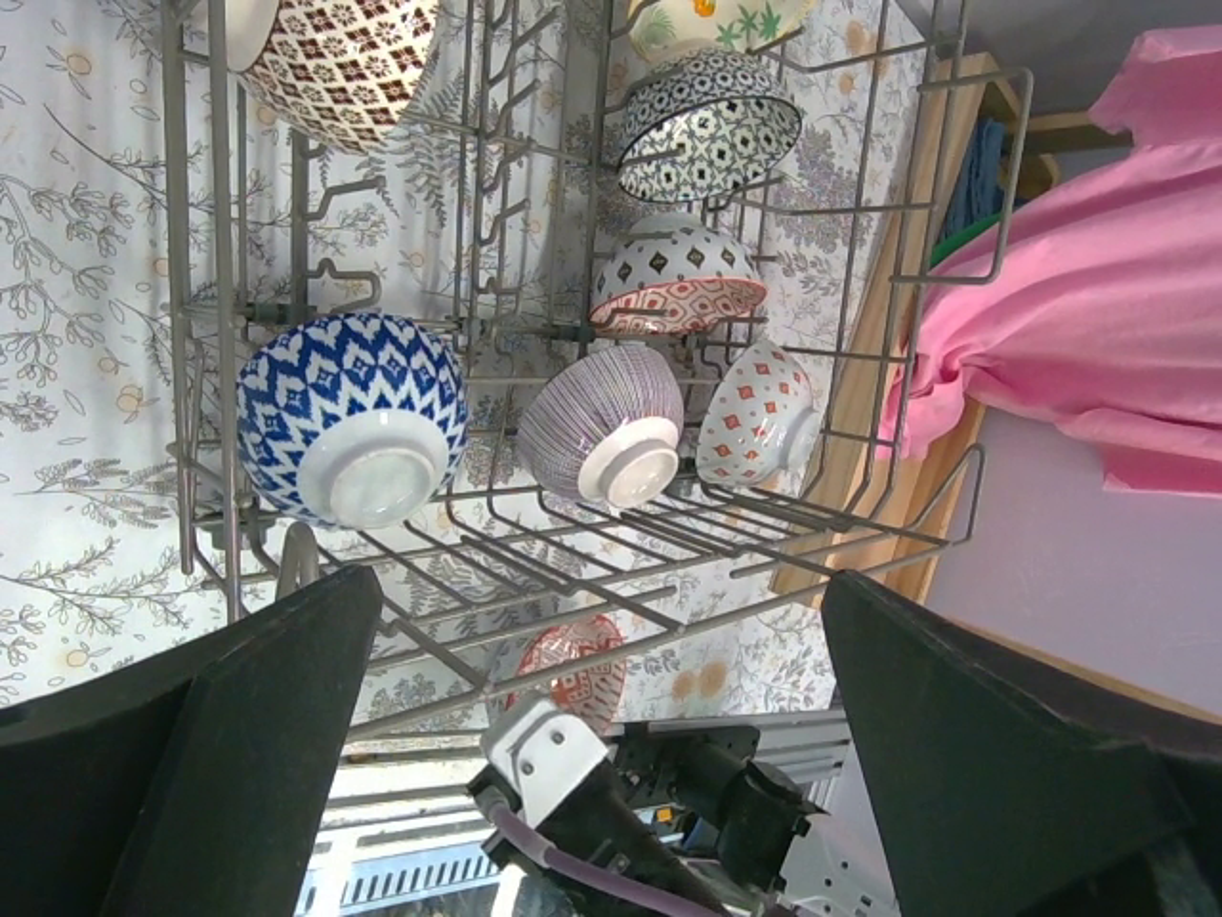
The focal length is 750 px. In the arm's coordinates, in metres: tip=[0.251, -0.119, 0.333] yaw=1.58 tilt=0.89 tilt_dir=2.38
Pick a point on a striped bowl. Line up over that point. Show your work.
Striped bowl: at (600, 428)
Going straight down, the gripper lands at: (252, 398)
Error right in the picture ≈ 0.175 m
Error up in the picture ≈ -0.036 m
Picture right, in the arm's axes = (cos(yaw), sin(yaw)) = (cos(1.58), sin(1.58)) = (-0.009, 1.000)
Picture up, in the arm's axes = (-sin(yaw), cos(yaw)) = (-1.000, -0.009)
Move = error right × picture right + error up × picture up = 0.175 × (-0.009, 1.000) + (-0.036) × (-1.000, -0.009) = (0.034, 0.175) m
New position = tip + move = (0.251, -0.119) + (0.034, 0.175) = (0.285, 0.056) m
Length of the move = √(0.034² + 0.175²) = 0.178 m
Lined up before moving (within 0.02 m)? 0.178 ≥ 0.02, so no
